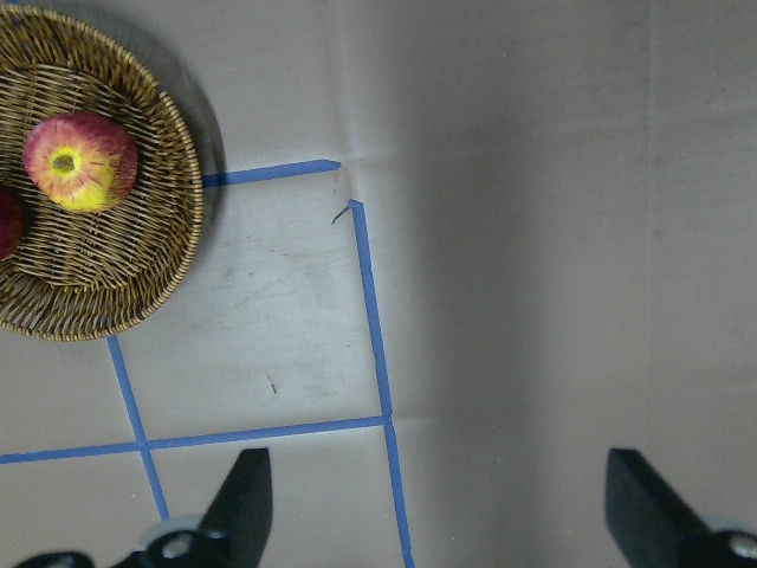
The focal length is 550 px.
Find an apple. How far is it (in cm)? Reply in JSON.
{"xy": [79, 154], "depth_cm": 37.7}
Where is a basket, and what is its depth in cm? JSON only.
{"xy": [85, 275], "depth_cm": 46.9}
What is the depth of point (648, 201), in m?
0.446
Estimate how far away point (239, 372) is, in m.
0.500
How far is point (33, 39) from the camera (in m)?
0.402
